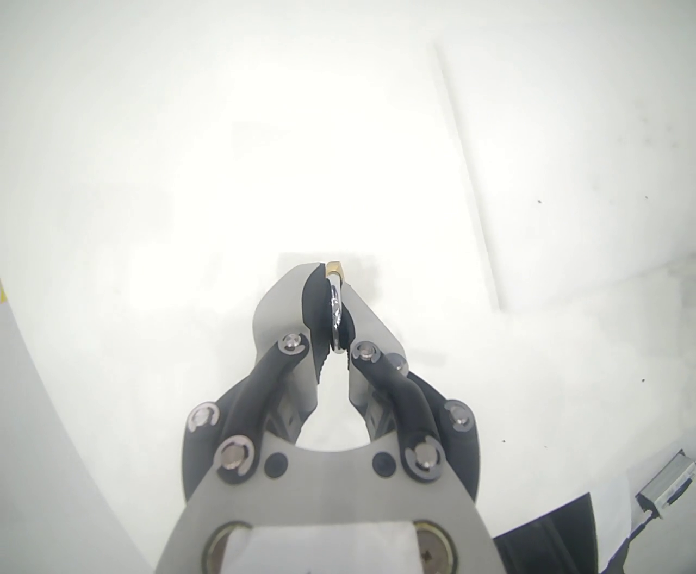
how far is the spot at (592, 126) from the spot at (307, 139) in real life
In inches, please. Number only. 8.3
How far back from the lens is the spot at (410, 342)? In inches, please. Number only. 7.5
Along the viewing direction, how far away is the spot at (116, 132)? In inches, please. Number only. 6.7
Determine the additional camera distance of the spot at (402, 135) over the spot at (376, 354). In inches, please. Number only. 3.3
What's the z-distance of the spot at (313, 278) from the camera? In inches, please. Number only. 4.6
Estimate how far from the lens the spot at (592, 126) is. In inches, please. Number only. 6.9
How much distance separates the camera from the spot at (307, 139)? In inches, please. Number only. 6.9
Not the pixel distance, the real one: how far is the spot at (402, 135) from the spot at (313, 278)? In inches, please. Number only. 5.1
